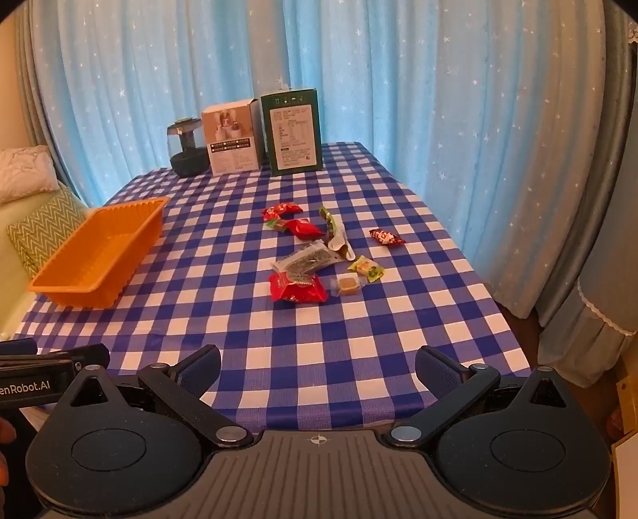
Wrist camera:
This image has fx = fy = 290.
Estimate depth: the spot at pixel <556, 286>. 1011 millimetres.
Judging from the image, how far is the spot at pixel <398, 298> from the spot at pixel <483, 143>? 800 millimetres.
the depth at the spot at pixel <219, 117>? 650 millimetres.
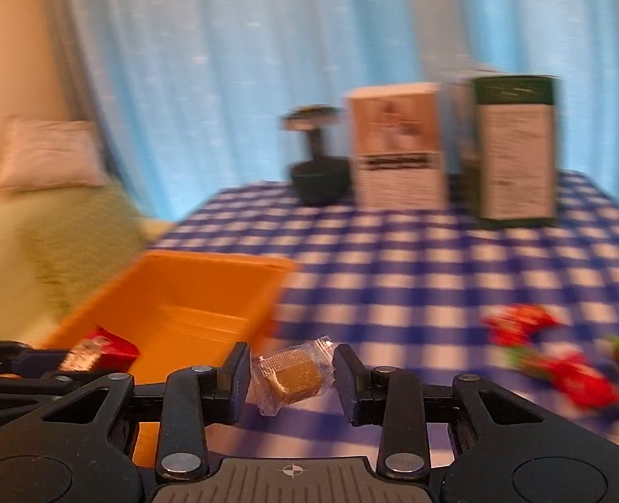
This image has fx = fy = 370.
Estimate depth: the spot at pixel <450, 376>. 286 millimetres.
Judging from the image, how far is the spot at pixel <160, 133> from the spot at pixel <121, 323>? 1022 millimetres.
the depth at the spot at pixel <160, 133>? 1226 millimetres.
